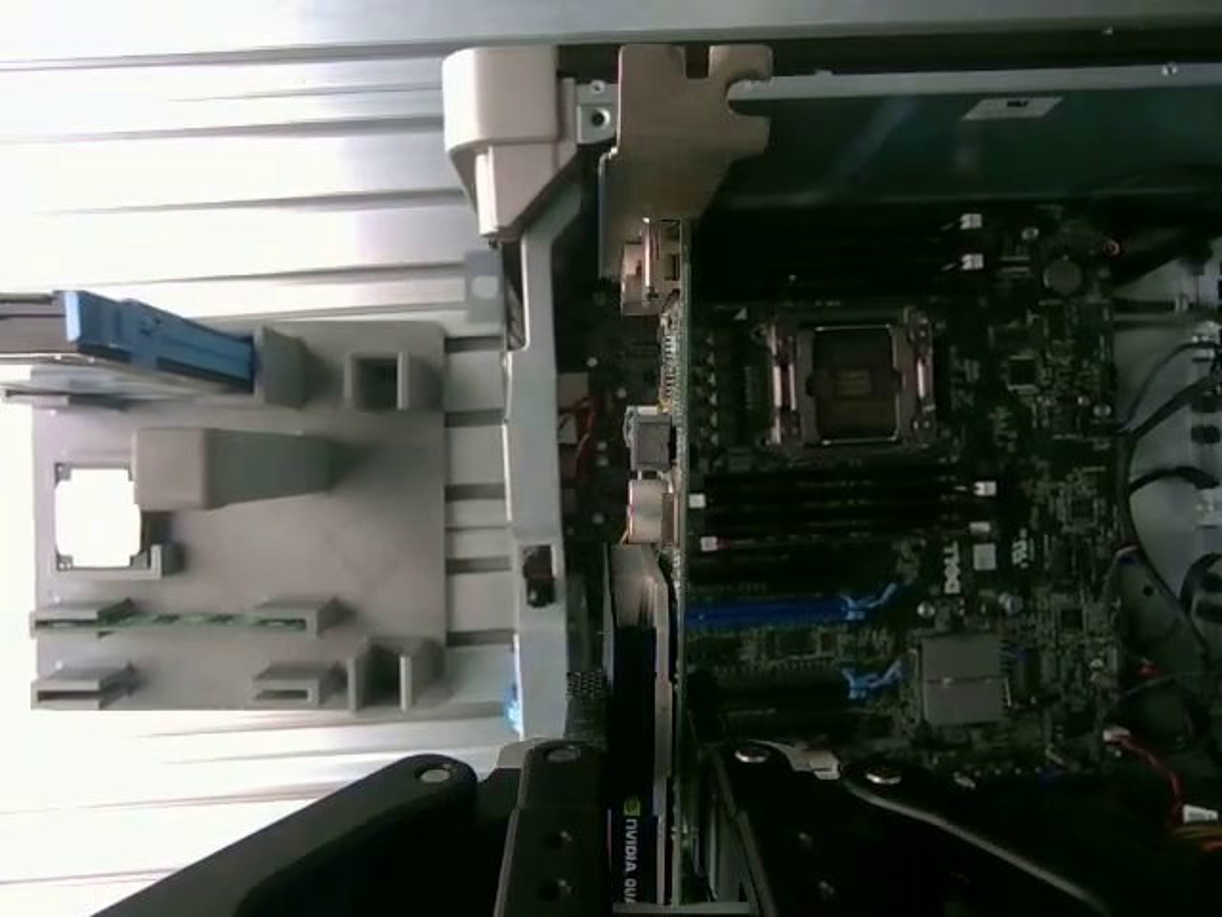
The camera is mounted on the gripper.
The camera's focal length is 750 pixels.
Question: teleop here, will the CPU socket at (850,371) fit between the pads at 6 inches open? Answer in JSON.
Answer: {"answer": true}

Question: What is the depth value of the motherboard at (898,539)? Give it in inches. No need to be exact. Answer in JSON.
Answer: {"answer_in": 15}

